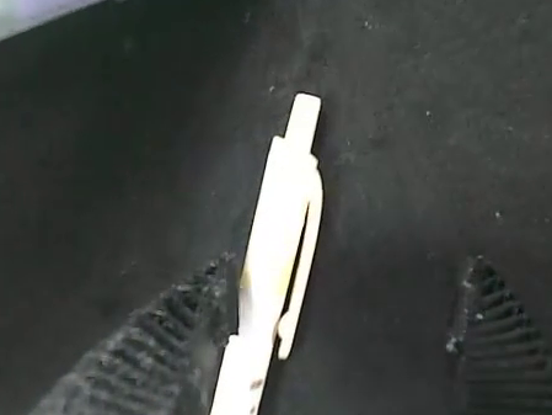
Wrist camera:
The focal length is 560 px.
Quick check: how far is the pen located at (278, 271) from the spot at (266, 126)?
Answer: 3.5 cm
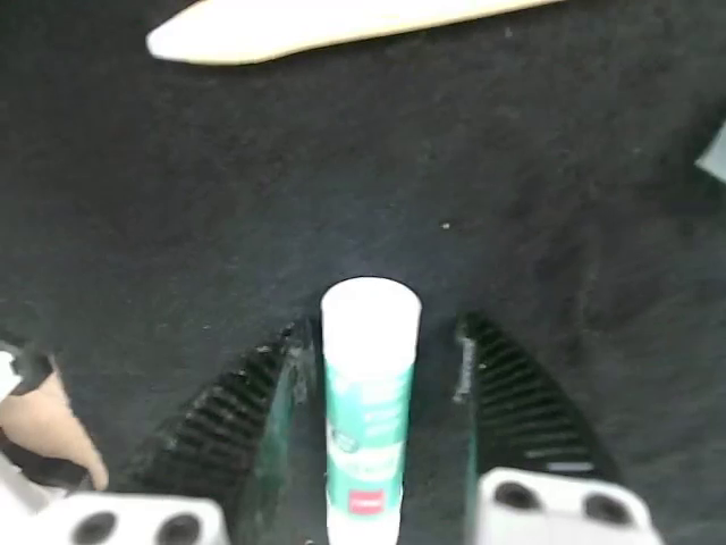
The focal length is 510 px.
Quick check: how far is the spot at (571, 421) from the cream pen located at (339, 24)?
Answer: 8.1 cm
